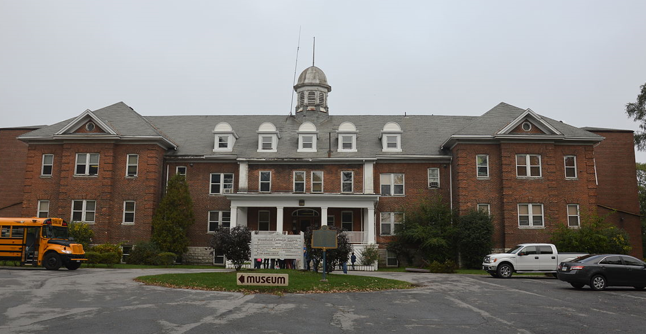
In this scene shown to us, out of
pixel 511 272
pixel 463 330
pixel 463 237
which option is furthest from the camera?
pixel 463 237

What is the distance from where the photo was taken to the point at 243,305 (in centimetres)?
1328

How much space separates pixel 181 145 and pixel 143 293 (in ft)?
74.7

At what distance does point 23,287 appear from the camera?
16413 mm

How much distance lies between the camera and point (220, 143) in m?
36.6

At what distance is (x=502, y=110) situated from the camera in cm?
3564

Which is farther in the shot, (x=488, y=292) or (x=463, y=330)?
(x=488, y=292)

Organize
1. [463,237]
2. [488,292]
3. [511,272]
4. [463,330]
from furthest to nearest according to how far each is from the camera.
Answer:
[463,237], [511,272], [488,292], [463,330]

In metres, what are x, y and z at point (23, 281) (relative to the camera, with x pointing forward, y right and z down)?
(18.11, -10.74, 4.12)

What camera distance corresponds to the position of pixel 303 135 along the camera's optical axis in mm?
36138

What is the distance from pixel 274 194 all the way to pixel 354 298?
17254 mm

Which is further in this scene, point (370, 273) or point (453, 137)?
point (453, 137)

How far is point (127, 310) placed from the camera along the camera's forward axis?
12.1 m

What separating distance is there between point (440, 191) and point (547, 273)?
998cm

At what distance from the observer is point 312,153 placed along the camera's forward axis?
35.5m

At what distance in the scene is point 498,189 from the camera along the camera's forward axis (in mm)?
32747

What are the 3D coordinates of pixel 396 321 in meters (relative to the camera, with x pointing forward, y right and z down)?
(11.33, 1.63, 3.44)

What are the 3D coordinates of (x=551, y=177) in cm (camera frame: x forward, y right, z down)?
(3246, 1458, 64)

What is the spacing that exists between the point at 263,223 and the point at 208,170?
538 cm

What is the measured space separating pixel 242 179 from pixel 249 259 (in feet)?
33.3

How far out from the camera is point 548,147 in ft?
108

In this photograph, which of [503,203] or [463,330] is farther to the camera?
[503,203]

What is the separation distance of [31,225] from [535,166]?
2918 cm
